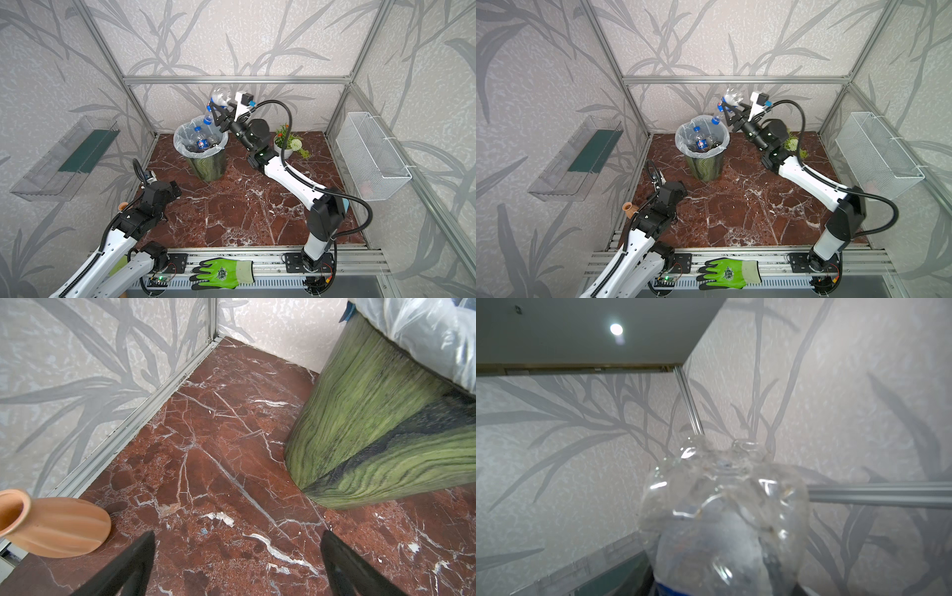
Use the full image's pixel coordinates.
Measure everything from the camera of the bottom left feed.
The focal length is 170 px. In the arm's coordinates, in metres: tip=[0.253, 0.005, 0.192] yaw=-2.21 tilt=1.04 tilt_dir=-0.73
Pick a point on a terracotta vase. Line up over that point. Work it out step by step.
Terracotta vase: pixel (57, 527)
Where the gripper would land: (216, 552)
Offset right in the image ≈ -0.163 m
Offset up in the image ≈ 0.018 m
Image right, in the arm's axes = (cos(yaw), sin(yaw)) = (cos(-2.21), sin(-2.21)) = (-0.597, -0.803)
Image up, in the arm's axes = (-sin(yaw), cos(yaw)) = (0.803, -0.597)
Move = offset right × image right + offset up × image up = -0.163 × (-0.597, -0.803) + 0.018 × (0.803, -0.597) = (0.112, 0.120) m
Goal = tip + move = (0.253, 0.005) + (0.112, 0.120) = (0.365, 0.125) m
Distance to move = √(0.112² + 0.120²) = 0.164 m
Lined up to begin with (within 0.02 m)? 0.164 ≥ 0.02, so no
